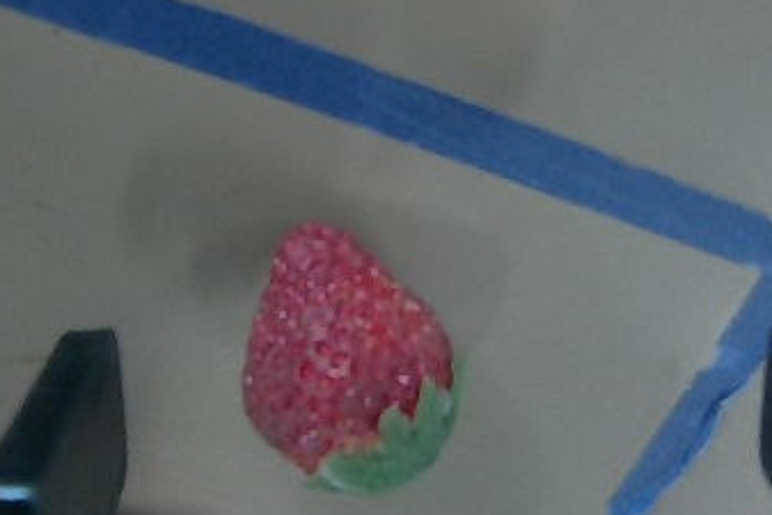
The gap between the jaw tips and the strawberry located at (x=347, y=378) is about 0.02 meters.
